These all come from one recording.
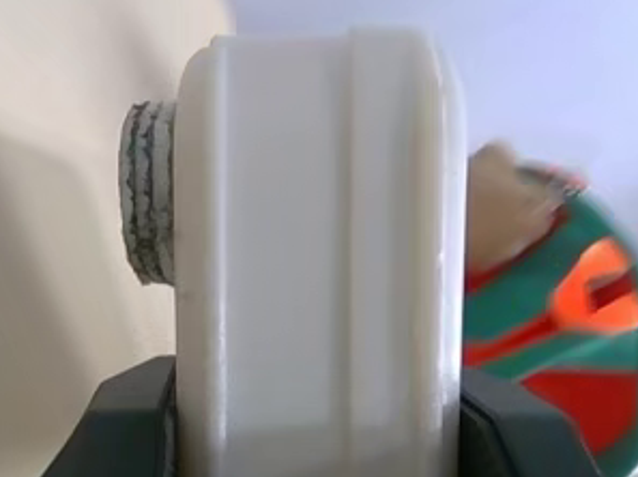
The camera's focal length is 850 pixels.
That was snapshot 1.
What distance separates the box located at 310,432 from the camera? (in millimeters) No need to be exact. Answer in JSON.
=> {"estimate_mm": 72}
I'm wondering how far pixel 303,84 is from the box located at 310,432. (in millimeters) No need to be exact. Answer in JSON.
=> {"estimate_mm": 31}
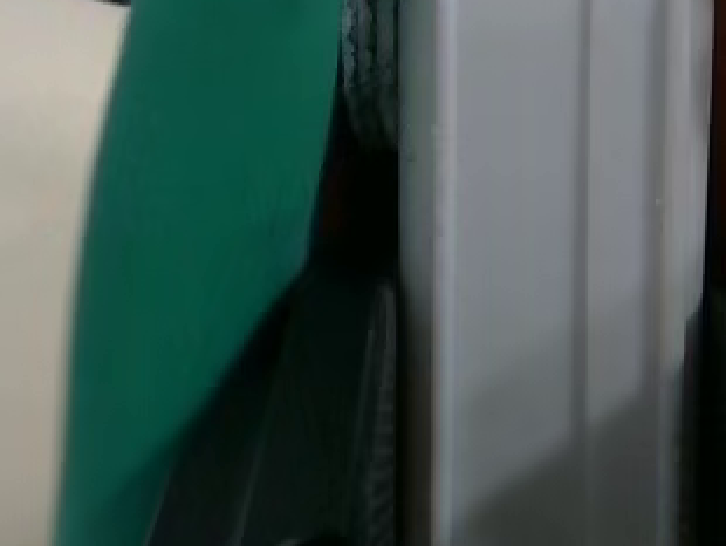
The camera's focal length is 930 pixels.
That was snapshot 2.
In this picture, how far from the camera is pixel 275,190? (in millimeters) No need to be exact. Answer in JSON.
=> {"estimate_mm": 75}
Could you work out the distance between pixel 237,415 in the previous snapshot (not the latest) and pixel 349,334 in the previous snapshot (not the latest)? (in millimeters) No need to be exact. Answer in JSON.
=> {"estimate_mm": 12}
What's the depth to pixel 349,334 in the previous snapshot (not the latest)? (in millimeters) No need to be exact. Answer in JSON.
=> {"estimate_mm": 73}
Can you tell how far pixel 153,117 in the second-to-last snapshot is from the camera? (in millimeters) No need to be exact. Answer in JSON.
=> {"estimate_mm": 85}
